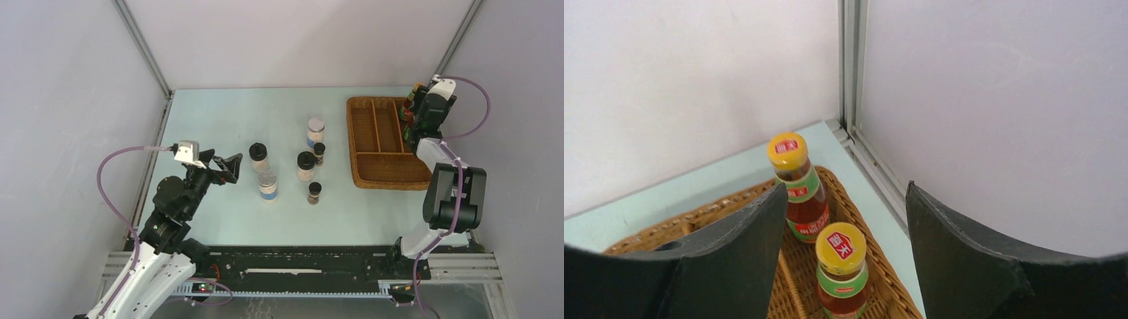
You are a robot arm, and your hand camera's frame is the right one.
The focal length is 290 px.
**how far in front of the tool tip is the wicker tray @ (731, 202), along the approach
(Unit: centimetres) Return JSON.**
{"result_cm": 10.3}

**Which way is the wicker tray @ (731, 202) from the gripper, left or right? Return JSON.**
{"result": "left"}

